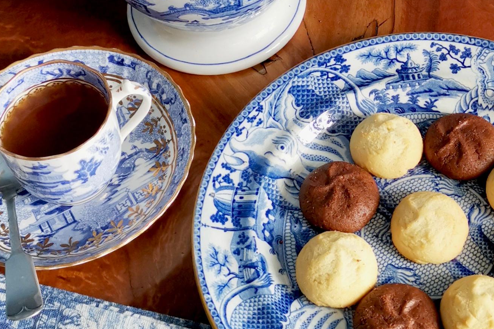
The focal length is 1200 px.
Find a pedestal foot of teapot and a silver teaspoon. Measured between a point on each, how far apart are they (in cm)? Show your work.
Pedestal foot of teapot: at (224, 40), depth ≈ 70.0 cm
Silver teaspoon: at (17, 259), depth ≈ 61.4 cm
Offset in the image plane ≈ 14.8 cm
Depth offset = 70.0 − 61.4 = 8.6 cm
Distance = √(offset in the image plane² + depth offset²) = √(14.8² + 8.6²) = 17.1 cm
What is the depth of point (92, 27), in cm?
73.4
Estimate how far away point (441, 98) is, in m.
0.677
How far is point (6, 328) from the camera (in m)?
0.601
